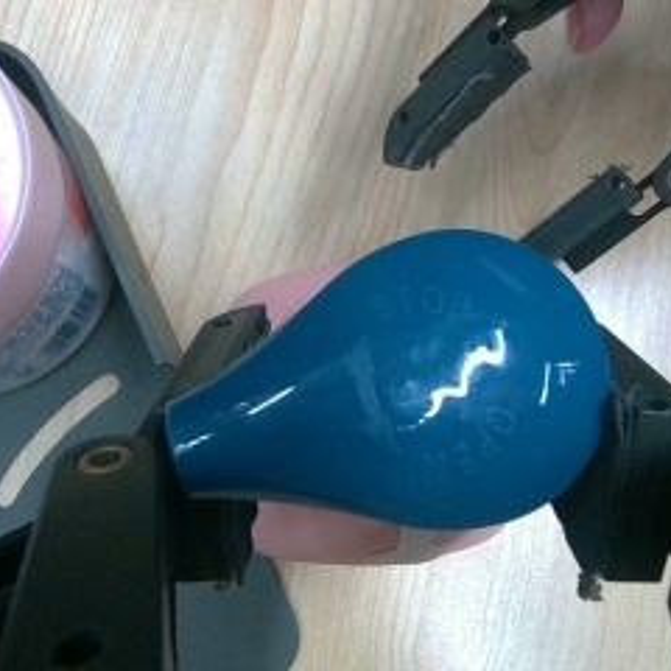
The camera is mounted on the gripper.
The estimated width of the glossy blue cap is five centimetres.
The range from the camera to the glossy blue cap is seven centimetres.
